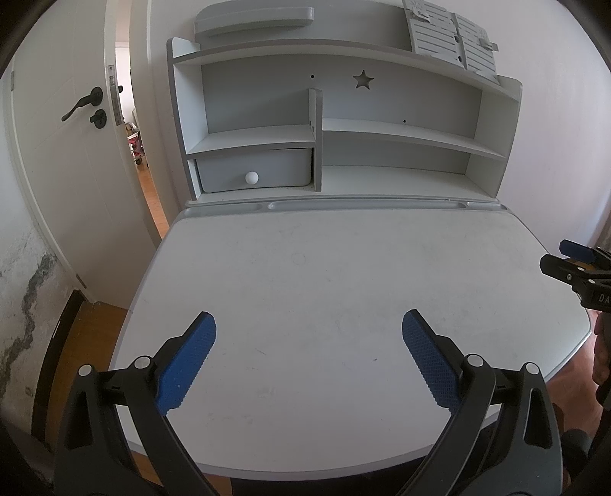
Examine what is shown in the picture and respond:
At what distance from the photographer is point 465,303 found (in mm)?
248

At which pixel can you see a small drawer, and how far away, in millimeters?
[254,176], 430 millimeters

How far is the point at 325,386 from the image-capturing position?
0.19 metres

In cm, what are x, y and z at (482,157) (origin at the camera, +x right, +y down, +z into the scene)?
(50.1, -25.6, 49.3)

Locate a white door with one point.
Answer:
(69, 160)

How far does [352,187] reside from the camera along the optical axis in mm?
474

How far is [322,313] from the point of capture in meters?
0.25

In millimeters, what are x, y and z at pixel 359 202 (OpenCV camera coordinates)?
(100, -84, 427)

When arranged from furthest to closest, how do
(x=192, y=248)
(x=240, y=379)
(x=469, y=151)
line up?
(x=469, y=151), (x=192, y=248), (x=240, y=379)

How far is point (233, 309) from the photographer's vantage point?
252 millimetres

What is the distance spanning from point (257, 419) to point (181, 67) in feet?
1.74

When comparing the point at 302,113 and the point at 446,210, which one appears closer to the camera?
the point at 446,210

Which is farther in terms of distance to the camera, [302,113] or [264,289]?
[302,113]

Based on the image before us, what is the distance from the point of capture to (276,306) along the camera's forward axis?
25.6cm

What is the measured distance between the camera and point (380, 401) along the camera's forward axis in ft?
0.57

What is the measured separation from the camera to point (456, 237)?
0.35 metres

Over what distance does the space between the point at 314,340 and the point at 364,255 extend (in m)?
0.14

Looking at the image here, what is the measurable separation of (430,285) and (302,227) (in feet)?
0.69

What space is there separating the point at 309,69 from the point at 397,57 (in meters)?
0.19
